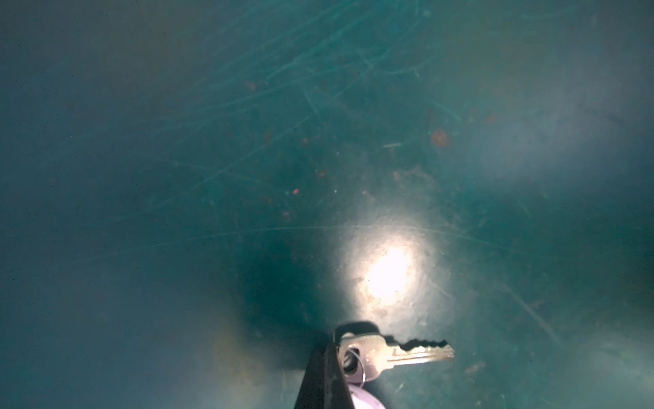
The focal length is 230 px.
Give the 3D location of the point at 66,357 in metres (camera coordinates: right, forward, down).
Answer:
(-0.097, 0.086, 0.046)

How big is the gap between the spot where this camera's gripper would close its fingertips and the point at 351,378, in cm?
1.8

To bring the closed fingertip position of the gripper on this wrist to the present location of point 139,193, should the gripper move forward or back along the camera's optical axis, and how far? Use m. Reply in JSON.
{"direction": "back", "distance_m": 0.018}

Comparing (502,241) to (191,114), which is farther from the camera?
(502,241)

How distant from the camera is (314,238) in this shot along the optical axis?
3.36 inches

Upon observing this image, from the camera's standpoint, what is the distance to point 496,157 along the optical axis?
85 mm

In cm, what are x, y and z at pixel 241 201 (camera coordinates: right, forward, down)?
(-2.8, 8.0, -0.8)

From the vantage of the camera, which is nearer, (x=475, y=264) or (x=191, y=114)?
(x=191, y=114)

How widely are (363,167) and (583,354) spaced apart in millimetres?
139

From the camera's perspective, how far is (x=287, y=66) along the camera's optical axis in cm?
7.2

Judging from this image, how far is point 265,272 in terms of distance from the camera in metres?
0.086

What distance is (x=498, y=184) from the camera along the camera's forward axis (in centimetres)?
8.7

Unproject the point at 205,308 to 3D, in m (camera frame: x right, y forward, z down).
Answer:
(-0.044, 0.087, 0.030)

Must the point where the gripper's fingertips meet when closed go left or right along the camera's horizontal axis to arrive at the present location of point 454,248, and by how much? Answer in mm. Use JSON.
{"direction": "right", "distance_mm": 54}

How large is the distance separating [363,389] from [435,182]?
0.088 m

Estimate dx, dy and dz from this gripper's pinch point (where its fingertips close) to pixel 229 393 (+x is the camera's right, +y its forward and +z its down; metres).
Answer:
(-0.038, 0.003, 0.015)

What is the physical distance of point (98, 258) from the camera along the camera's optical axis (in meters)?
0.080

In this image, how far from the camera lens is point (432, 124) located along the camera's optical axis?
0.080 meters

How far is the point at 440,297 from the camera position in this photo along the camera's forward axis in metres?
0.096

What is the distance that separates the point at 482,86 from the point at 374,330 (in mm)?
94

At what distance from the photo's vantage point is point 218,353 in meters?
0.092

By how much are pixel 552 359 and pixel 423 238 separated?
0.092 metres

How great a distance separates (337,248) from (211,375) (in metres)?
0.071

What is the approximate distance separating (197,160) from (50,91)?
0.142ft
